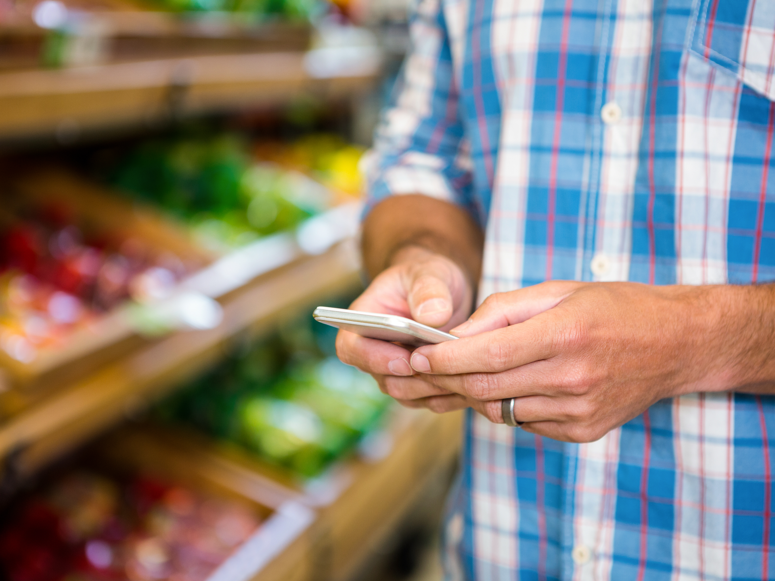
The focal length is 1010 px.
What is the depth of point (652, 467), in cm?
71.0
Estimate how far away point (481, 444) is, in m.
0.791
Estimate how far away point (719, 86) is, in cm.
66.9
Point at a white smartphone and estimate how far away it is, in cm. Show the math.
Position in the image: (382, 325)
Edge pixels: (312, 313), (456, 338)
Span in pixels = √((456 − 312)² + (338 − 313)²) = 146 px
True span ≈ 8.5 cm
Depth = focal length × true span ÷ span in pixels = 1010 × 8.5 ÷ 146 = 58.8 cm
